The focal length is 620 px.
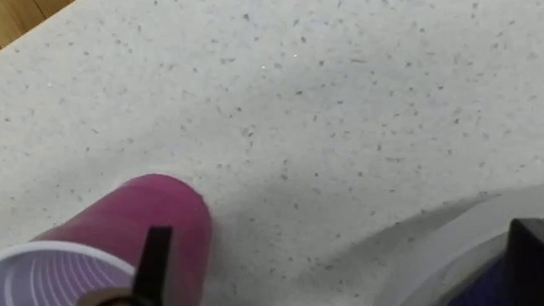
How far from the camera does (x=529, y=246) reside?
0.492 ft

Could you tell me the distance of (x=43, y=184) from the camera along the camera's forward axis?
1.061ft

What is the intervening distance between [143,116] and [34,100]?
0.06m

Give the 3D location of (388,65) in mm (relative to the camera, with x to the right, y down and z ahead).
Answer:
(53, -40, 291)

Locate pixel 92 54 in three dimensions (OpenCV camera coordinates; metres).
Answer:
(-0.089, -0.048, 0.301)

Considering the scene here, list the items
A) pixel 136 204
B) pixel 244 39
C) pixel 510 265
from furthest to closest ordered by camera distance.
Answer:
pixel 244 39, pixel 136 204, pixel 510 265

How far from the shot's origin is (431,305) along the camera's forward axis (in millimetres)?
320

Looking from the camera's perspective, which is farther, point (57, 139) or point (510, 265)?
point (57, 139)

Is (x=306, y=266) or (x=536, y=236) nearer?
(x=536, y=236)

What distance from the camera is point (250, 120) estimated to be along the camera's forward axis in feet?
1.00

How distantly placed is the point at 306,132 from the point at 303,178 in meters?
0.02

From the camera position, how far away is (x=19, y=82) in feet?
1.01

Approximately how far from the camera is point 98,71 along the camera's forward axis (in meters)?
0.30

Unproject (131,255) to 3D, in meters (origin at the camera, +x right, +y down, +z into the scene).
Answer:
(-0.047, 0.034, 0.202)

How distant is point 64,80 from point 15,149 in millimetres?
49

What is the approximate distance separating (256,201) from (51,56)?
126mm

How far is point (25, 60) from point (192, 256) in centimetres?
13.3

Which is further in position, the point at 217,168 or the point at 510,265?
the point at 217,168

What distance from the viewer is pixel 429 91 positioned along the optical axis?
0.29m

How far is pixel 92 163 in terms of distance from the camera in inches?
12.50

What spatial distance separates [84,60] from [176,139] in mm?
60

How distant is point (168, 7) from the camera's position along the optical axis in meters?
0.29

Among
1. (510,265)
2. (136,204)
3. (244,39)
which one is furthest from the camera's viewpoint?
(244,39)
